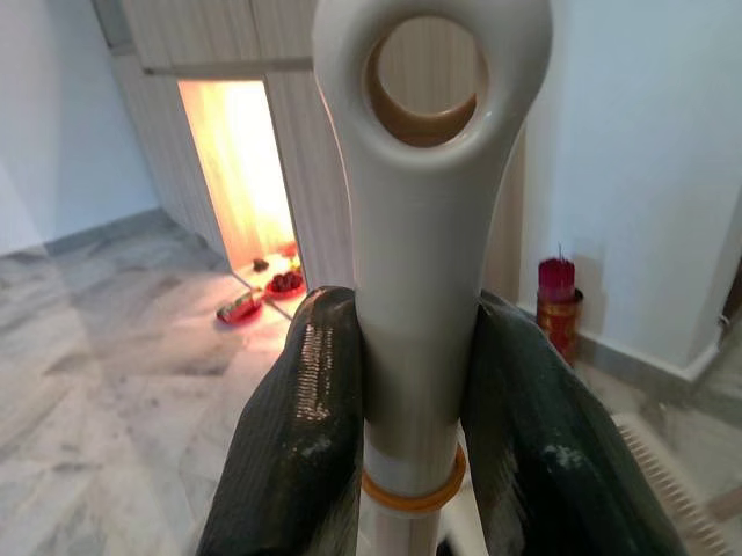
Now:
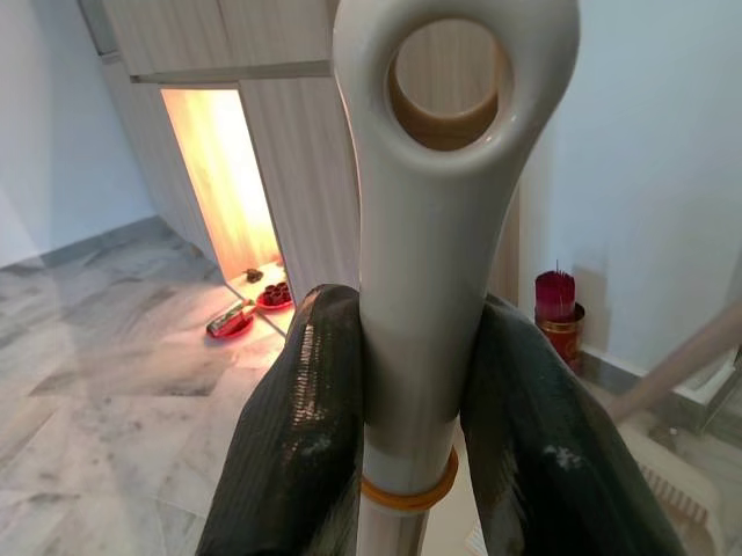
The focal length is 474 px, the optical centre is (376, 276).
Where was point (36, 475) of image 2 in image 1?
[57, 447]
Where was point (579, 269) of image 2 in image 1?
[578, 256]
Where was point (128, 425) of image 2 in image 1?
[145, 402]
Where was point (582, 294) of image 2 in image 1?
[581, 280]
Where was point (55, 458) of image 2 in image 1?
[74, 431]
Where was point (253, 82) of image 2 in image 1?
[280, 75]
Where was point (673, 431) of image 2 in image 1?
[662, 407]
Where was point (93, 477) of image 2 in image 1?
[114, 449]
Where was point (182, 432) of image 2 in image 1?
[198, 408]
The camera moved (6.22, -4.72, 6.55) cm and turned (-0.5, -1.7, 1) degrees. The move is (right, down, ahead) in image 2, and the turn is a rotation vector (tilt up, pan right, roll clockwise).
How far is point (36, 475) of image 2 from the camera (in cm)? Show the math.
Same point in image 1: (57, 447)
Lens distortion: small
Corrected for the turn = (57, 447) rotated by (0.5, 1.7, -1) degrees = (81, 444)
Disparity in x = 81 - 36 = 45 px
Pixels from centre = 81 - 376 = -295 px
Depth = (focal length · move right - pixels from centre · move ahead) / disparity = (474 · 6.22 - (-295) · 6.55) / 45 = (2948.28 - (-1932.25)) / 45 = 4880.53 / 45 = 108.5 cm
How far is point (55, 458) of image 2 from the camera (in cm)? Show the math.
Same point in image 1: (74, 431)
Lens distortion: small
Corrected for the turn = (74, 431) rotated by (0.5, 1.7, -1) degrees = (97, 429)
Disparity in x = 97 - 55 = 42 px
Pixels from centre = 97 - 376 = -279 px
Depth = (focal length · move right - pixels from centre · move ahead) / disparity = (474 · 6.22 - (-279) · 6.55) / 42 = (2948.28 - (-1827.45)) / 42 = 4775.73 / 42 = 113.7 cm
